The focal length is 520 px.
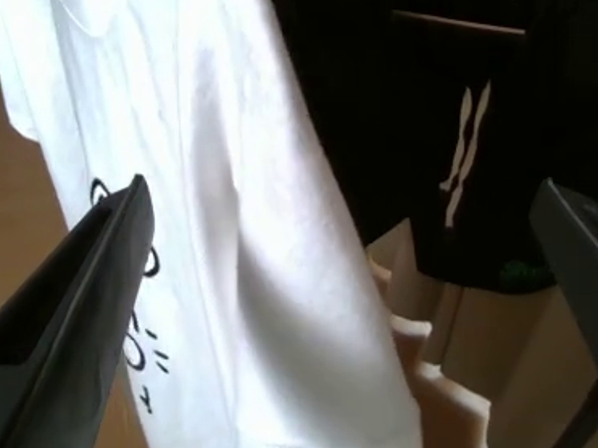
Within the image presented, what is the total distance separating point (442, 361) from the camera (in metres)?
1.28

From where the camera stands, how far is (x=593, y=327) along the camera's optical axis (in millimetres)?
119

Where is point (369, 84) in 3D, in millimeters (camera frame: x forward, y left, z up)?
(550, -76, 149)

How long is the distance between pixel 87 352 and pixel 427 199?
548 millimetres

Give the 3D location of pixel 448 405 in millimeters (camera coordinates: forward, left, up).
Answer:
(1188, -348, -420)

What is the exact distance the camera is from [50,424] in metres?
0.09

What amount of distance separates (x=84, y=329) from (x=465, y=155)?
507 millimetres

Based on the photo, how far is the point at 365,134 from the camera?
1.905 ft

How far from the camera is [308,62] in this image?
57.1 cm

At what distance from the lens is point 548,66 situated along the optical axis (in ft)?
1.56

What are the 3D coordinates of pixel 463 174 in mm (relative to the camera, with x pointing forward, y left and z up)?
(564, -180, 54)

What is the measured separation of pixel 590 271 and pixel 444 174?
47.0 centimetres

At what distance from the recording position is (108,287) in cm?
11.7

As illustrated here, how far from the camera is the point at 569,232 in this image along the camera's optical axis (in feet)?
0.43

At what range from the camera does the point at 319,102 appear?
22.78 inches

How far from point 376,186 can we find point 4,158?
5.500ft
